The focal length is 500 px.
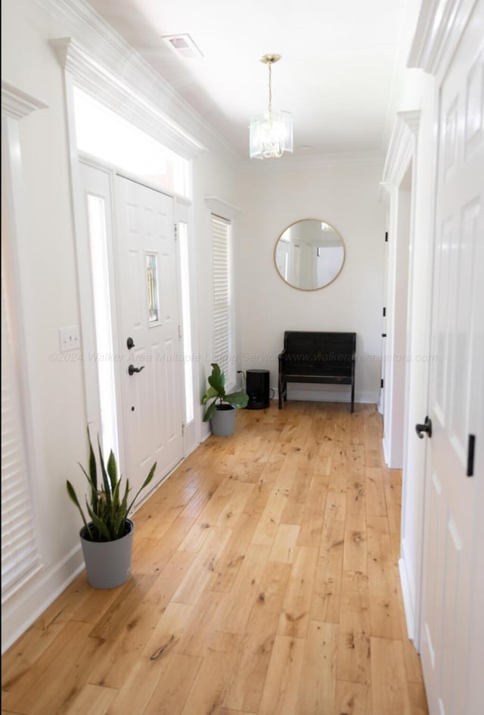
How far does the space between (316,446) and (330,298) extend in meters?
2.00

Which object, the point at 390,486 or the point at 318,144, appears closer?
the point at 390,486

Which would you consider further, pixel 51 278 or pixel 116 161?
pixel 116 161

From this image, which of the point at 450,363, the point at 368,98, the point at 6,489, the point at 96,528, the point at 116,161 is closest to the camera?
the point at 450,363

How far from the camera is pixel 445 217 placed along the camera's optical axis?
145 cm

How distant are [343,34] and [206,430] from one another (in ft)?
10.2

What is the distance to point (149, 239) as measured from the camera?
3.23 metres

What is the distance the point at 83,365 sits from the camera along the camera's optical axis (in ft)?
8.07

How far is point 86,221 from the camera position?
2.48m

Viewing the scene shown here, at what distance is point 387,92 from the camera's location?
3.52m

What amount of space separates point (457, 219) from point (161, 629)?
1879 mm

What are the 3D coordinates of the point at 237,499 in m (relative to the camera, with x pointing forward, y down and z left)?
(3.28, 0.93, 0.03)

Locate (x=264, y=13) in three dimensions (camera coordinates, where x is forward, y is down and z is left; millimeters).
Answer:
(2453, -1673, -109)

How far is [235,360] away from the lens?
5684 mm

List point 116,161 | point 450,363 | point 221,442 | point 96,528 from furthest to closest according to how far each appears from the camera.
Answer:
1. point 221,442
2. point 116,161
3. point 96,528
4. point 450,363

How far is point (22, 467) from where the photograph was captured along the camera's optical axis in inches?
80.1

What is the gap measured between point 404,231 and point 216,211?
194 cm

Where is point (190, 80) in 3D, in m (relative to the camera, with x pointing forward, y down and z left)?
(3.26, -1.79, 0.33)

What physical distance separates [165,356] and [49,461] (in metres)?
1.46

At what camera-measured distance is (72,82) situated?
7.64 feet

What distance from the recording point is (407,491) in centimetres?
238

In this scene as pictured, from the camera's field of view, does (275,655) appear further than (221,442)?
No

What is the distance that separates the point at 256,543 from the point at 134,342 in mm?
1365
